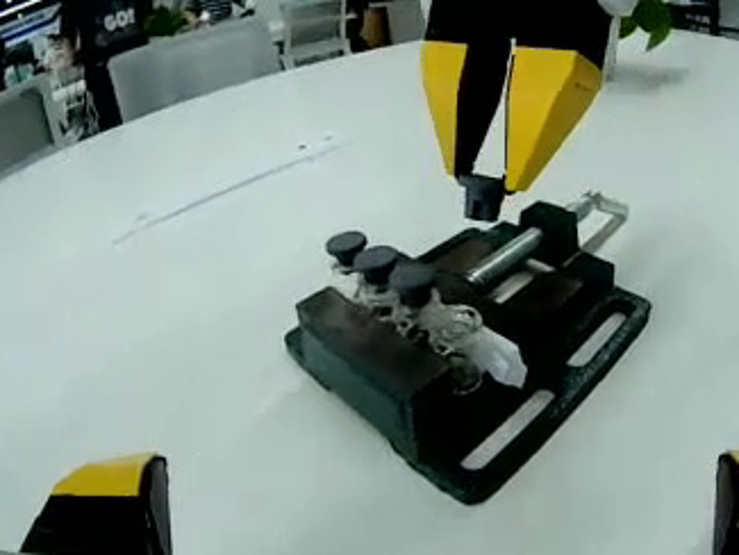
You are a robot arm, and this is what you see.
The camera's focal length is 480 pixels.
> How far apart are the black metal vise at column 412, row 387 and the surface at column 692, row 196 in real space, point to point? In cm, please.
My estimate is 31.7 cm.
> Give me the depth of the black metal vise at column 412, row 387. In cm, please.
Depth: 16.4 cm.
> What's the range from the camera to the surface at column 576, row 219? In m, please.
I'd estimate 0.244 m.
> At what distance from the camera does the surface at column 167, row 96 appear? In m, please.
That's 1.041 m.
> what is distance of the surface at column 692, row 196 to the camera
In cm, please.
32.8 cm, roughly.
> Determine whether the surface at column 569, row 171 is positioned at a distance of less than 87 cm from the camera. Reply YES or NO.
YES.
